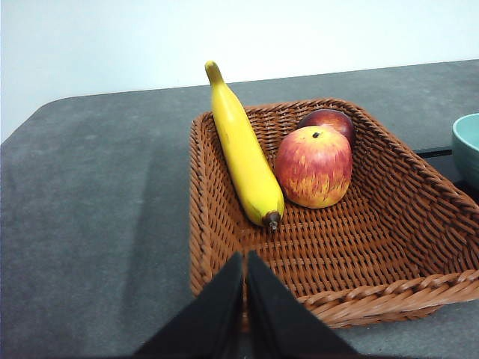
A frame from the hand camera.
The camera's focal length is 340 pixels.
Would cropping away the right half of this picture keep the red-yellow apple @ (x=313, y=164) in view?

no

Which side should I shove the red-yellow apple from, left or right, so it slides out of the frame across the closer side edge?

left

